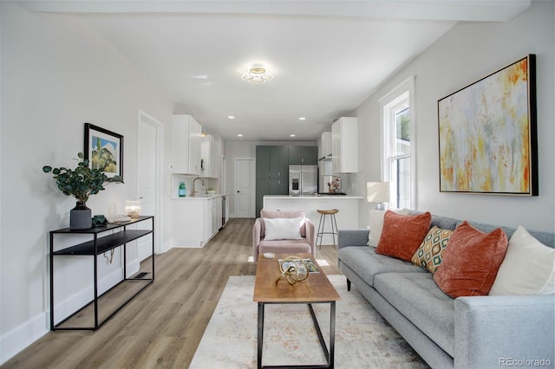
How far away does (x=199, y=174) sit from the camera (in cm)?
574

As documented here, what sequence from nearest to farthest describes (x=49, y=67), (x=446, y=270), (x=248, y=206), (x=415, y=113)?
(x=446, y=270) → (x=49, y=67) → (x=415, y=113) → (x=248, y=206)

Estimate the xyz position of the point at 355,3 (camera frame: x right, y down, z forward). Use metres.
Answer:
(0.57, -1.32, 1.99)

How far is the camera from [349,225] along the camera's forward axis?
5086mm

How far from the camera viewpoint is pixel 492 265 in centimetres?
152

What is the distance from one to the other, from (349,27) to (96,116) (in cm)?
261

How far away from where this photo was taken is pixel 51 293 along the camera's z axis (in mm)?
2076

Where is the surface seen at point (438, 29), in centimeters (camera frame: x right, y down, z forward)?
(154, -149, 261)

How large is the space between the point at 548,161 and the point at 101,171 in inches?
129

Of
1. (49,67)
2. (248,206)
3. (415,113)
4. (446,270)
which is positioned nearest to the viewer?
(446,270)

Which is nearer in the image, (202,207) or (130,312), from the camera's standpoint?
(130,312)

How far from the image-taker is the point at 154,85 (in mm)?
4023

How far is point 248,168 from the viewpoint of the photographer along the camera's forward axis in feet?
30.6

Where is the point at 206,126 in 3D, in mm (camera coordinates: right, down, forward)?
(-1796, -1466, 6926)

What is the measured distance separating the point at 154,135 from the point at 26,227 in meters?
2.61

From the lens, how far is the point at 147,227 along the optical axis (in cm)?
402

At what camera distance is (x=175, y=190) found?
5051 millimetres

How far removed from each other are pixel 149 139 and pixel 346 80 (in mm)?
3048

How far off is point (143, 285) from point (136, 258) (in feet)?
2.10

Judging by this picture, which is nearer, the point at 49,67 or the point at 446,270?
the point at 446,270

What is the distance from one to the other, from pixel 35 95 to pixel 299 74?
2.76 metres

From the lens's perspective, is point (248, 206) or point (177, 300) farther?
point (248, 206)

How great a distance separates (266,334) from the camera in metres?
2.02
